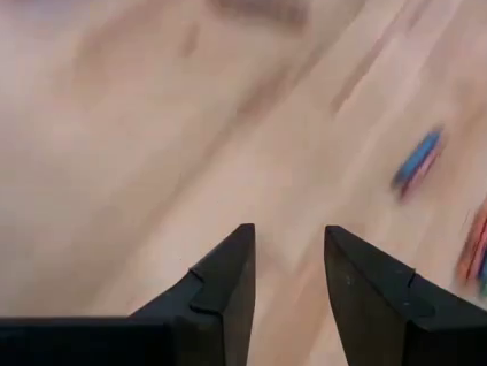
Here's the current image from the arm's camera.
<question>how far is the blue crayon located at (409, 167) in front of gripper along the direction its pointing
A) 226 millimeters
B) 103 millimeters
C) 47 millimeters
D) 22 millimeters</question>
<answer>A) 226 millimeters</answer>
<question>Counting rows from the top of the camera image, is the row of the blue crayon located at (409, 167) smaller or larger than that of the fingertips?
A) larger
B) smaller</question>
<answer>B) smaller</answer>
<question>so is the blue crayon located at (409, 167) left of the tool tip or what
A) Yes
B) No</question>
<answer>B) No</answer>
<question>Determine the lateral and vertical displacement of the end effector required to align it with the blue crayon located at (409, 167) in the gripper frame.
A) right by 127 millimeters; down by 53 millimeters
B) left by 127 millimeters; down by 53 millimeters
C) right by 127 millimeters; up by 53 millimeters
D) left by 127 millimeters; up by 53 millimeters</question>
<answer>A) right by 127 millimeters; down by 53 millimeters</answer>
